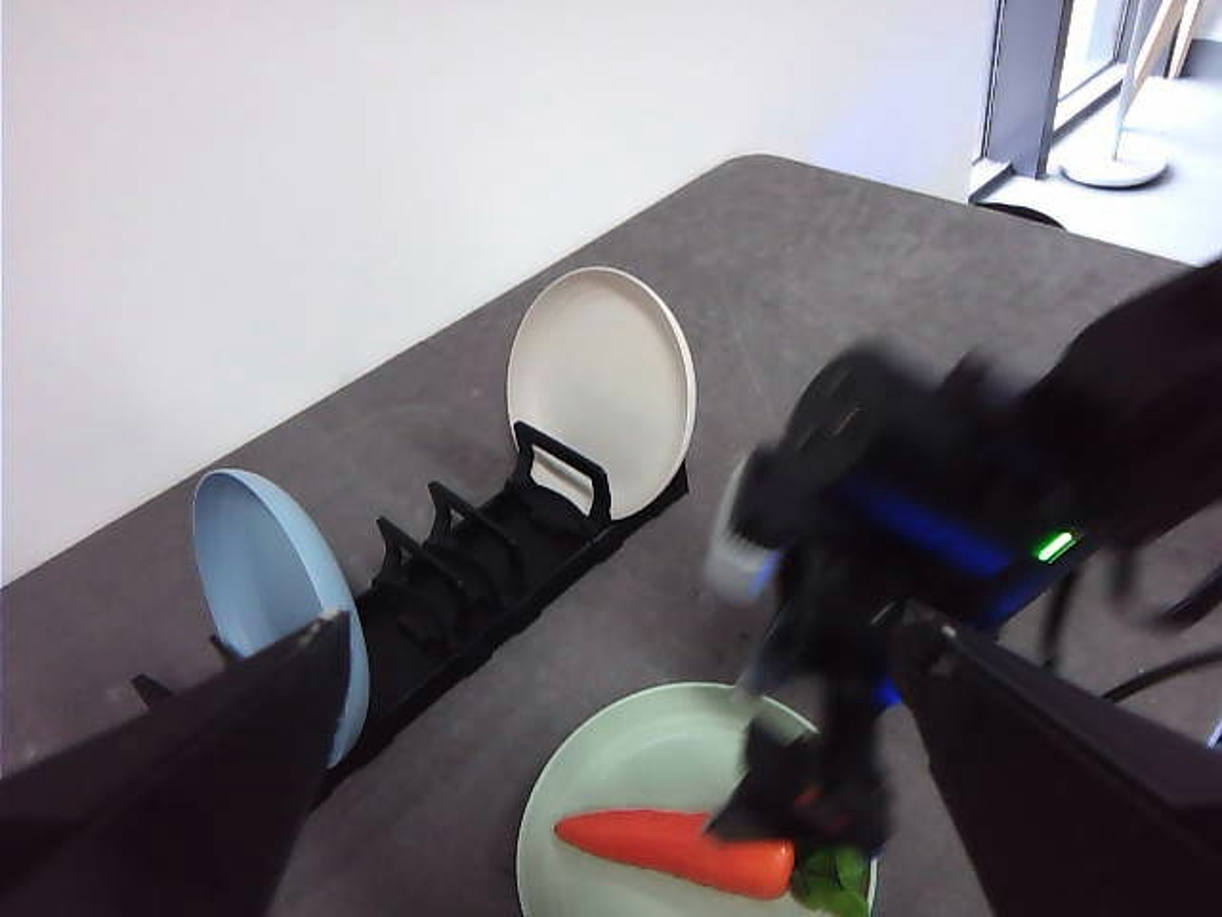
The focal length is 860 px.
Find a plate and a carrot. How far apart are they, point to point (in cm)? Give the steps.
Plate: pixel (613, 767), depth ≈ 54.9 cm
Carrot: pixel (667, 853), depth ≈ 48.9 cm
Offset in the image plane ≈ 4.1 cm
Depth offset = 54.9 - 48.9 = 6.0 cm
Distance = sqrt(offset in the image plane^2 + depth offset^2) = sqrt(4.1^2 + 6.0^2) = 7.3 cm
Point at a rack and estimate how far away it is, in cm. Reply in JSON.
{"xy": [495, 554], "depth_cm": 68.8}
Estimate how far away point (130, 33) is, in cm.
66.4
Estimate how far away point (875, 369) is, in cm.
29.5
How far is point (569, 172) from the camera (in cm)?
103.1
